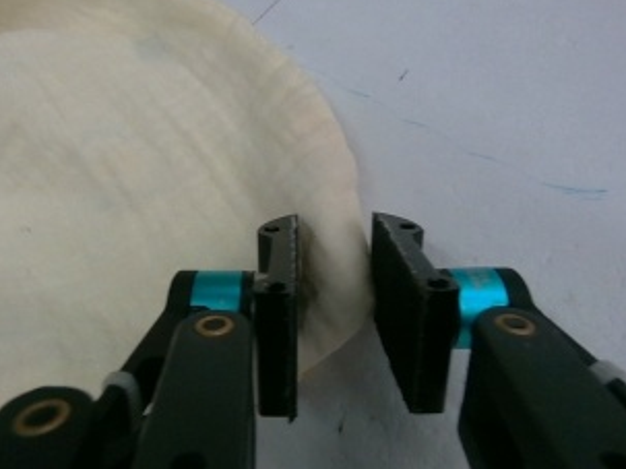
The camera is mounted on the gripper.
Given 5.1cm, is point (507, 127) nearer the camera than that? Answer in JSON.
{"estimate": false}
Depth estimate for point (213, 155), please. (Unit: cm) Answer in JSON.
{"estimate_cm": 12.7}
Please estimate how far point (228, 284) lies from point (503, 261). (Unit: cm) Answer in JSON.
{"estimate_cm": 6.8}
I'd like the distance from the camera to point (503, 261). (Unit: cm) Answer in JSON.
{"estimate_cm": 11.1}
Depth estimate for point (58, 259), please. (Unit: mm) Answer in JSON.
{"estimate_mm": 116}
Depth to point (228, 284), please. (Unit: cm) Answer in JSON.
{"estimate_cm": 8.3}
